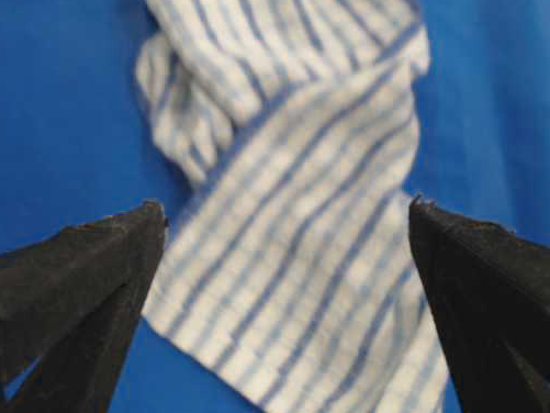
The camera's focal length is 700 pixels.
Q: What is the depth value of the towel at (299, 265)? (Use "none" if it's out of view.)
A: 33.2 cm
Q: Now find how far the surface at (535, 21) is from the surface at (391, 198).
A: 13.1 cm
Q: Depth of the surface at (63, 390) from the viewer?
A: 12.8 cm
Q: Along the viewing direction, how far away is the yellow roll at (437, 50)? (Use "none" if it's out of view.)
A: none
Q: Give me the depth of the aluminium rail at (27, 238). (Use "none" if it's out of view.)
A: none
